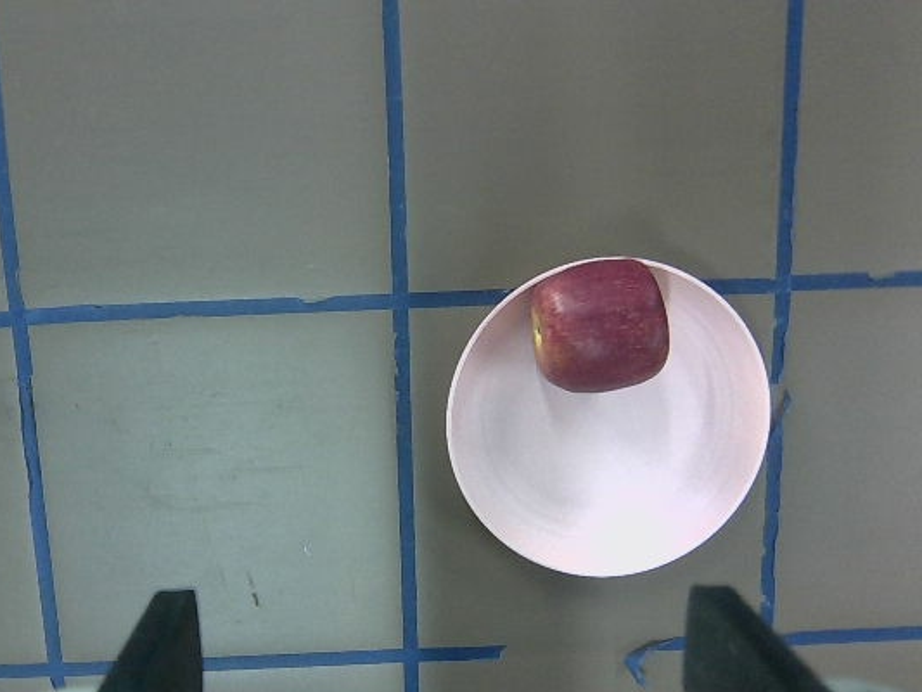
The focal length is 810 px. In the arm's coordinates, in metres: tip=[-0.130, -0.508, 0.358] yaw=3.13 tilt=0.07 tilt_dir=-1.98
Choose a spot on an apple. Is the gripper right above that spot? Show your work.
Apple: pixel (597, 312)
Going straight down, the gripper lands at: (398, 393)
Gap right in the picture ≈ 0.105 m
Gap up in the picture ≈ 0.051 m
Picture right, in the arm's axes = (cos(yaw), sin(yaw)) = (cos(3.13), sin(3.13)) = (-1.000, 0.012)
Picture up, in the arm's axes = (-sin(yaw), cos(yaw)) = (-0.012, -1.000)
Move = gap right × picture right + gap up × picture up = 0.105 × (-1.000, 0.012) + 0.051 × (-0.012, -1.000) = (-0.106, -0.050) m
New position = tip + move = (-0.130, -0.508) + (-0.106, -0.050) = (-0.236, -0.558) m
Distance to move = √((-0.106)² + (-0.050)²) = 0.117 m
Lined up (within 0.02 m)? 0.117 ≥ 0.02, so no
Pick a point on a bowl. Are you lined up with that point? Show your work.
Bowl: pixel (594, 483)
Going straight down, the gripper lands at: (398, 393)
Gap right in the picture ≈ 0.125 m
Gap up in the picture ≈ -0.061 m
Picture right, in the arm's axes = (cos(yaw), sin(yaw)) = (cos(3.13), sin(3.13)) = (-1.000, 0.012)
Picture up, in the arm's axes = (-sin(yaw), cos(yaw)) = (-0.012, -1.000)
Move = gap right × picture right + gap up × picture up = 0.125 × (-1.000, 0.012) + (-0.061) × (-0.012, -1.000) = (-0.124, 0.062) m
New position = tip + move = (-0.130, -0.508) + (-0.124, 0.062) = (-0.254, -0.446) m
Distance to move = √((-0.124)² + 0.062²) = 0.139 m
Lined up (within 0.02 m)? 0.139 ≥ 0.02, so no
